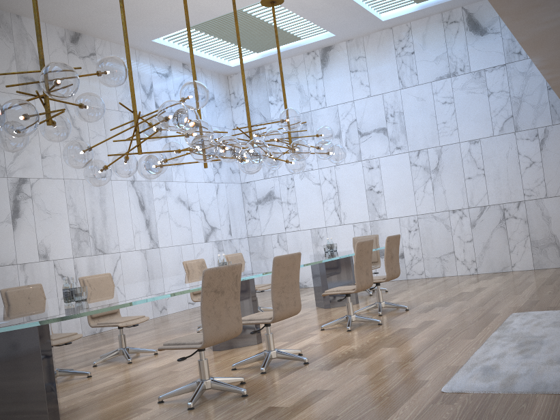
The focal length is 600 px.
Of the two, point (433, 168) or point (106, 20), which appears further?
point (433, 168)

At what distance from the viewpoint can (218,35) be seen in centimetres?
1158

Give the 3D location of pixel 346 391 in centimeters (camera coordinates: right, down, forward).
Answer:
(47, 130, 430)

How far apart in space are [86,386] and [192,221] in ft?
21.8

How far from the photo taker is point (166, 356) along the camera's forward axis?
6.69 m

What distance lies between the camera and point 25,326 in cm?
359

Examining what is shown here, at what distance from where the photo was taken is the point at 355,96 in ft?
40.8

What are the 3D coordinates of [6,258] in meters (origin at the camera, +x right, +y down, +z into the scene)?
(-3.83, 0.68, 8.51)

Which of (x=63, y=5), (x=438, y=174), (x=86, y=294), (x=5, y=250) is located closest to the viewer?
(x=86, y=294)

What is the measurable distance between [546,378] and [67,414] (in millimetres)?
3510

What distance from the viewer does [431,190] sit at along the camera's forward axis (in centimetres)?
1168

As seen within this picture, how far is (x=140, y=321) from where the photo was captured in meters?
6.86

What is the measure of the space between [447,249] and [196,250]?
4.93m

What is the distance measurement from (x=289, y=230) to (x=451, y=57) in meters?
4.87

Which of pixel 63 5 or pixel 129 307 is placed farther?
pixel 129 307

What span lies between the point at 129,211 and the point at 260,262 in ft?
10.9

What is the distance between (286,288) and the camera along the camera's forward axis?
17.8ft

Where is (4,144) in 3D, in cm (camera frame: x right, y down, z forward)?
(-245, -58, 542)

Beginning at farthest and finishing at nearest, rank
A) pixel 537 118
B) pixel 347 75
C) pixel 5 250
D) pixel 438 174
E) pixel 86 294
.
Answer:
1. pixel 347 75
2. pixel 438 174
3. pixel 537 118
4. pixel 5 250
5. pixel 86 294

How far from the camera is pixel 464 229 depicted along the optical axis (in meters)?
11.4

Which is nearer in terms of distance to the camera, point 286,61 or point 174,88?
point 174,88

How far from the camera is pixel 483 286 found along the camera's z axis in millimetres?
9384

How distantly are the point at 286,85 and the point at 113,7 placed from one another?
4708 mm
